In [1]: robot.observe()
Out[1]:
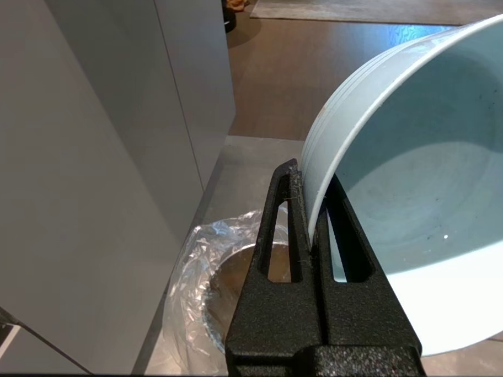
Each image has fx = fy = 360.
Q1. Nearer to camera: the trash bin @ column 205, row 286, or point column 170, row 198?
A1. The trash bin @ column 205, row 286

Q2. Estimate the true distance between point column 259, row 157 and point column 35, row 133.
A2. 0.787 m

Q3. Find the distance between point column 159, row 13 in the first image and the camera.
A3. 0.601 m

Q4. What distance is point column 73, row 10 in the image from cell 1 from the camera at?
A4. 0.417 m

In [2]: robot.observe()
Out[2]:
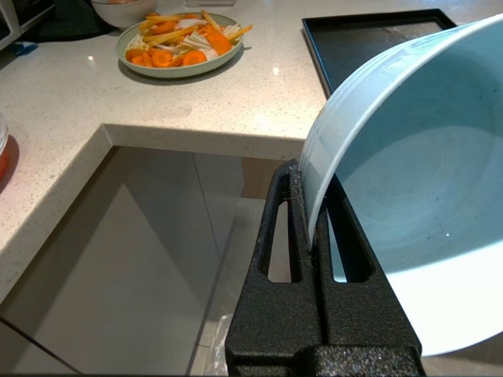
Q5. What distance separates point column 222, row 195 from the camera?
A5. 1.064 m

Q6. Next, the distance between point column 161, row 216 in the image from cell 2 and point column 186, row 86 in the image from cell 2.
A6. 0.274 m

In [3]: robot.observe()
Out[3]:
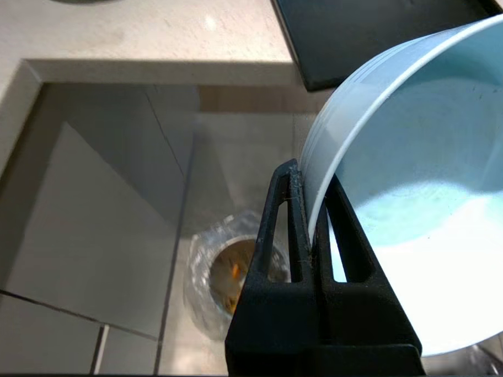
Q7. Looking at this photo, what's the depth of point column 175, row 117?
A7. 1.004 m

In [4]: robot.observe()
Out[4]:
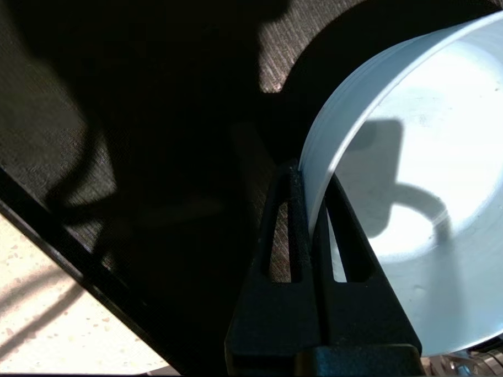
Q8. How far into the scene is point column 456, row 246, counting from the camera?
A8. 0.184 m

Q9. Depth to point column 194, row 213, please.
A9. 0.165 m

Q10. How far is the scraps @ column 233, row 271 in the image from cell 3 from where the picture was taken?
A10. 0.918 m

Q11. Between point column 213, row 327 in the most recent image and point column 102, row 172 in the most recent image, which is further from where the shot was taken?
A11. Point column 213, row 327 in the most recent image

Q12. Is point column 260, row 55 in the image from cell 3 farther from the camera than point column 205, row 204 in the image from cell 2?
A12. No

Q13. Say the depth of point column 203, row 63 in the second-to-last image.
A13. 0.399 m

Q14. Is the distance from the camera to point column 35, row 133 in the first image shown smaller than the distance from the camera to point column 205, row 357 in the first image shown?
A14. Yes

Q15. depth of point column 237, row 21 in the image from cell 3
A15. 0.425 m

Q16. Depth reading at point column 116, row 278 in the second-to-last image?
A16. 0.683 m

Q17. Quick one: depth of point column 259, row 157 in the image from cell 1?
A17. 1.128 m

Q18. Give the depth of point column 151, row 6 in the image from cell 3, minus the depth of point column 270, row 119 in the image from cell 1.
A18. -0.817 m

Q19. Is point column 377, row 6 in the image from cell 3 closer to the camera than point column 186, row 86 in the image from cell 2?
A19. Yes

